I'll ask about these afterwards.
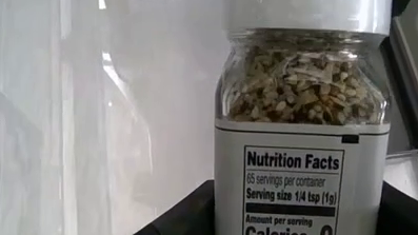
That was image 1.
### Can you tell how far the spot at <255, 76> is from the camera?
It's about 80 millimetres away.

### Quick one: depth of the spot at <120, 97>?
Depth: 360 millimetres.

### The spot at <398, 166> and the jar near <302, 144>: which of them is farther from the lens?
The spot at <398, 166>, it's more distant.

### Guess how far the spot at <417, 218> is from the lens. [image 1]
Roughly 67 millimetres.

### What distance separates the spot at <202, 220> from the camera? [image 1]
Around 79 millimetres.

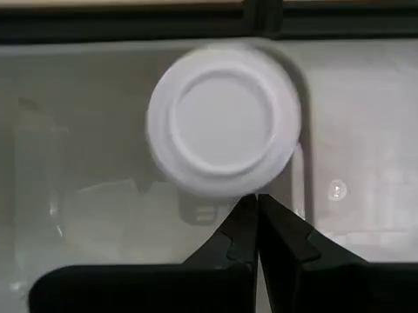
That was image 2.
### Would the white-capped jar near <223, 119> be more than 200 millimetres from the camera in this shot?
no

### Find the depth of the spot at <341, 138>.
About 183 millimetres from the camera.

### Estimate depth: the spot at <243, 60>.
Roughly 101 millimetres.

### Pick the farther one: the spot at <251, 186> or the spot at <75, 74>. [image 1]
The spot at <75, 74> is further away.

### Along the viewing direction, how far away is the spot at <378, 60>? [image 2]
It's roughly 180 millimetres from the lens.

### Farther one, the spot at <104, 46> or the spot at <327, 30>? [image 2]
It's the spot at <104, 46>.

